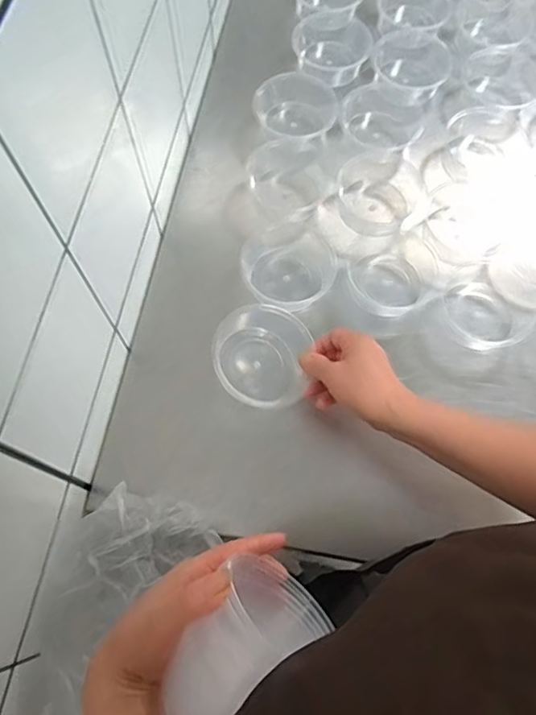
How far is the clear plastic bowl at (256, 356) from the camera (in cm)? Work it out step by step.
Endpoints: (262, 304), (262, 409)
Physical size: about 10.8 cm
Apparent size = 409 - 304 = 105 px
Focal length: about 550 px
Depth = focal length * physical size / apparent size = 550 * 10.8 / 105 = 56.6 cm
